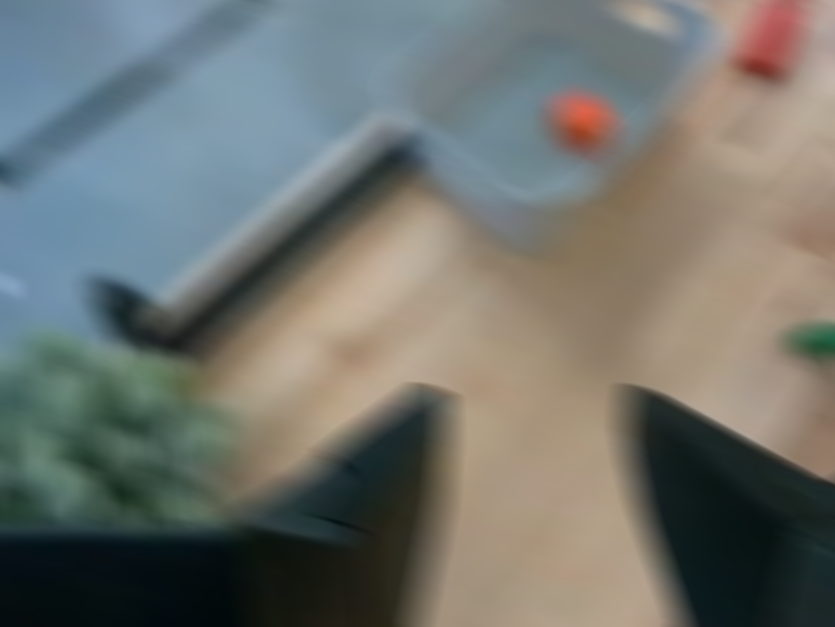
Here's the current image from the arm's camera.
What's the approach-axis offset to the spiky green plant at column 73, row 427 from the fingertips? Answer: About 9.6 centimetres along the axis.
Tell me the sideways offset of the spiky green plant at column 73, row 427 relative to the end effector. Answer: 17.7 centimetres to the left, more or less.
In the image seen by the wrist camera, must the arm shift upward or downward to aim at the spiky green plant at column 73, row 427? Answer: Camera frame says down.
